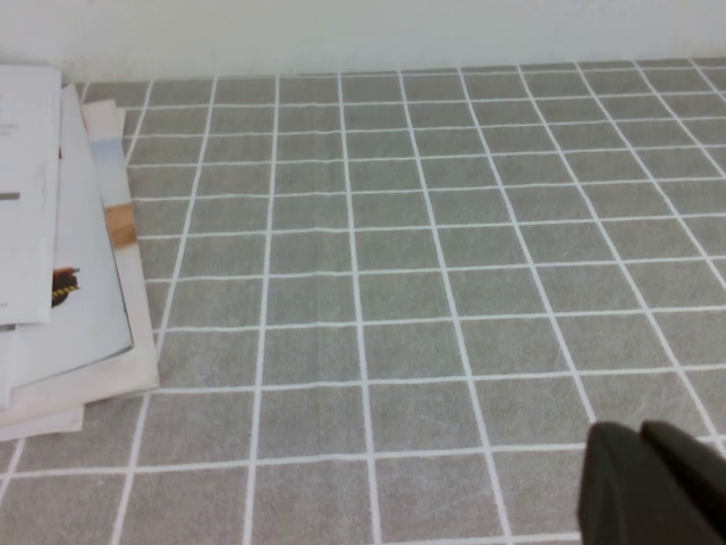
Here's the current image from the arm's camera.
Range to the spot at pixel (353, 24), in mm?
roughly 507 mm
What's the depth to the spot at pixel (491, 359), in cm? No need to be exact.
roughly 32 cm
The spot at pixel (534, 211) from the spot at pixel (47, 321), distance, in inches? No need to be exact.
roughly 11 in
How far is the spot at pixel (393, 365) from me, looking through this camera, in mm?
roughly 316 mm
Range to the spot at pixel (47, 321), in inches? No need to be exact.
roughly 13 in
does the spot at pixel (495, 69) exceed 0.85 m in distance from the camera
no
